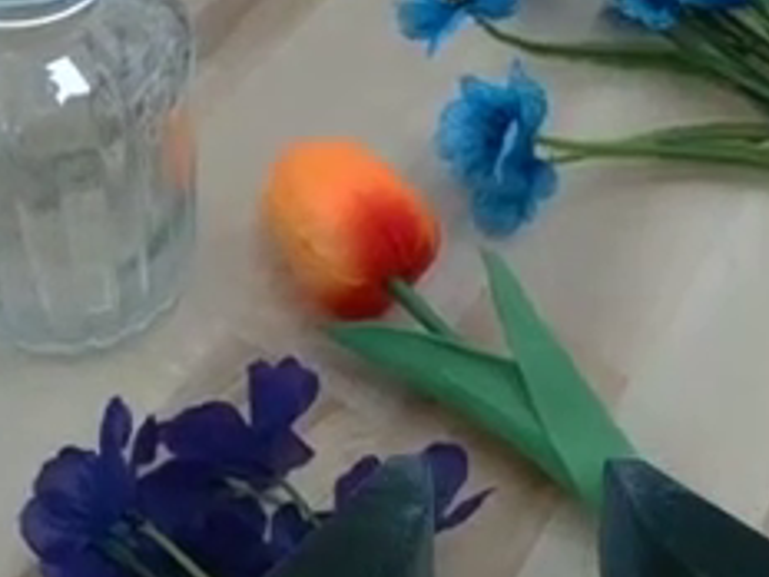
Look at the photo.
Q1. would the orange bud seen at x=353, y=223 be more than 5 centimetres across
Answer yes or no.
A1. No

